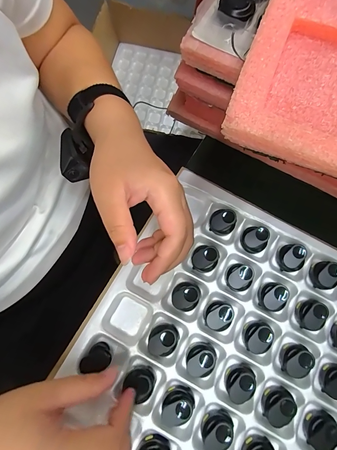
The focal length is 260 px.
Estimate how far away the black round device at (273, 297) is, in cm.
27.4
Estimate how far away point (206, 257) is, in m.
0.275
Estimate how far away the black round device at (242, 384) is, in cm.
24.9
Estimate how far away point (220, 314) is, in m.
0.258
